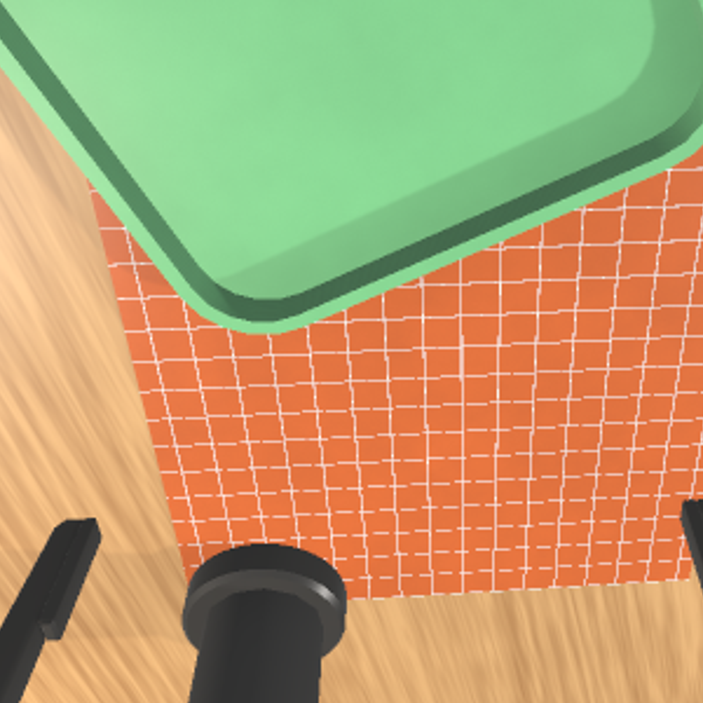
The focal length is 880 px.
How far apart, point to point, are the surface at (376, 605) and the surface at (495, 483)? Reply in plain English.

Roughly 4.6 in.

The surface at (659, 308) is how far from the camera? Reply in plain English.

Looks like 15.9 in.

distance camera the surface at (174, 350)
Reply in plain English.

Close to 16.8 in.

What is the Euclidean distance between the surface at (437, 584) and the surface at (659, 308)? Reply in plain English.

Best guess: 8.5 in.

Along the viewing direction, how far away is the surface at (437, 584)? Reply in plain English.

20.7 in or so.

